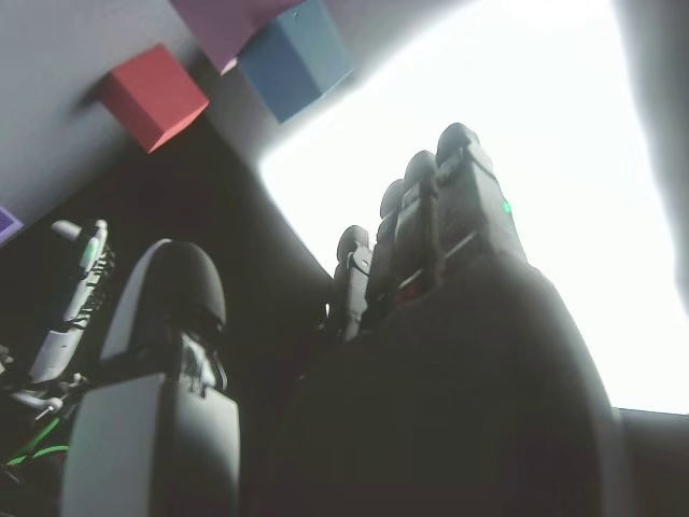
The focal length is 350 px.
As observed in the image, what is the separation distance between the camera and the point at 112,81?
1.002 feet

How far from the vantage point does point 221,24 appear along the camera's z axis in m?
0.218

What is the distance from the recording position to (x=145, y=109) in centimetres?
31.6

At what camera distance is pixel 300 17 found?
222mm

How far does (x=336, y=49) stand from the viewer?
243 mm

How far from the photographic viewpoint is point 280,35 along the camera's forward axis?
214mm

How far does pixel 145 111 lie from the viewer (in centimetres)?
31.7

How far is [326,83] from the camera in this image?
23.5 cm
